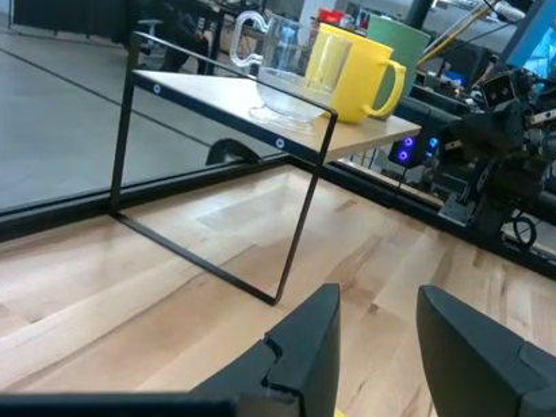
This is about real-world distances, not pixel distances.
* **line length point column 110, row 156 to point column 2, row 295:** 243cm
* **farther of point column 110, row 156 and point column 108, row 333:** point column 110, row 156
* **measured depth of point column 173, row 77:** 43cm
* **larger camera distance point column 399, row 186 or point column 403, row 289:** point column 399, row 186
